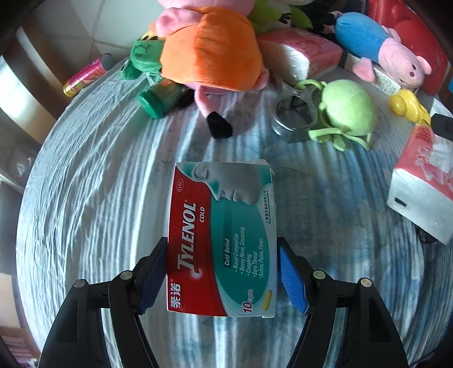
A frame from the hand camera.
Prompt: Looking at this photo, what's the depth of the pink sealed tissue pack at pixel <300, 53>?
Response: 13.1 cm.

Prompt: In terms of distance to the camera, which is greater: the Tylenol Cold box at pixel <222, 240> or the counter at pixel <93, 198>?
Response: The counter.

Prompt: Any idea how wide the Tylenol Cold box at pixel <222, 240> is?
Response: About 6.6 cm.

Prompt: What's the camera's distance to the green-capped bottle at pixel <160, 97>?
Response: The green-capped bottle at pixel <160, 97> sits about 16.3 cm away.

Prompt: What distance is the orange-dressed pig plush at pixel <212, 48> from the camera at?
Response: Maybe 11.7 cm.

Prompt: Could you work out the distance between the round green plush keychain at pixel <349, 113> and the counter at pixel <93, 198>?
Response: Looks like 28.1 cm.

